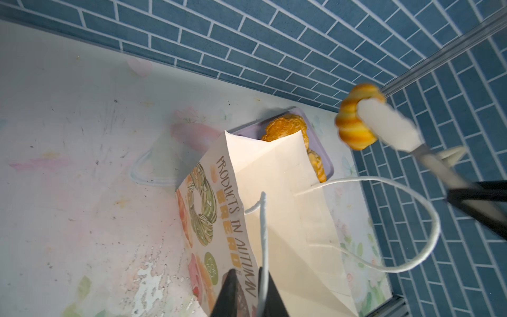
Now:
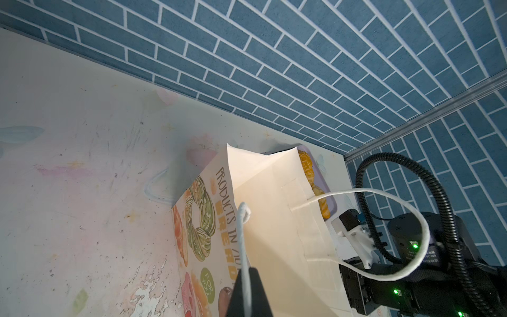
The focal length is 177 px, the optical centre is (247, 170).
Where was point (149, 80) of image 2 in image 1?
[117, 48]
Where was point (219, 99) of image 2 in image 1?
[200, 64]
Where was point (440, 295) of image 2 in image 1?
moved
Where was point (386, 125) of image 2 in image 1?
[387, 76]
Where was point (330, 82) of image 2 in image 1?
[323, 30]
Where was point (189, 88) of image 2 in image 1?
[164, 53]
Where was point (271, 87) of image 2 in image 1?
[257, 43]
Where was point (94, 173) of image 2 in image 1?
[73, 162]
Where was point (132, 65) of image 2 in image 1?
[93, 31]
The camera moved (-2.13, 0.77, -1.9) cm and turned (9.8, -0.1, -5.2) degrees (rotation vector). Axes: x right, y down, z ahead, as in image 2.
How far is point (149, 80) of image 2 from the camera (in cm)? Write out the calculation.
Same point in image 1: (117, 48)
Lens distortion: small, but non-square pixels can throw off triangulation
Depth: about 51.3 cm
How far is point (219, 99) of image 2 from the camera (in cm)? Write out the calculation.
Same point in image 1: (200, 64)
Lens distortion: small, but non-square pixels can throw off triangulation
Depth: about 59.1 cm
